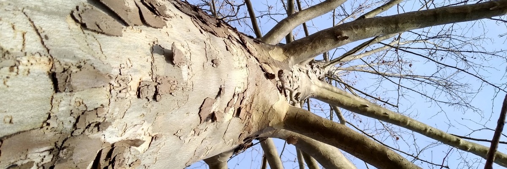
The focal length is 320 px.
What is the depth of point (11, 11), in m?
0.309
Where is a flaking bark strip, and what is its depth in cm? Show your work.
Location: (96, 20)
Edges: (72, 10), (121, 31)
Span in pixels = sqrt((121 - 72)^2 + (31 - 10)^2) = 53 px
Real span ≈ 6.4 cm
Depth = focal length * real span / span in pixels = 320 * 6.4 / 53 = 38.6 cm
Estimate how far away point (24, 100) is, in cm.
31.9
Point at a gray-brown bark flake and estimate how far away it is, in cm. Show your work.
Location: (77, 77)
Edges: (50, 75), (110, 79)
Span in pixels = sqrt((110 - 50)^2 + (79 - 75)^2) = 60 px
Real span ≈ 6.6 cm
Depth = focal length * real span / span in pixels = 320 * 6.6 / 60 = 35.2 cm
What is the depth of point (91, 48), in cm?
36.6
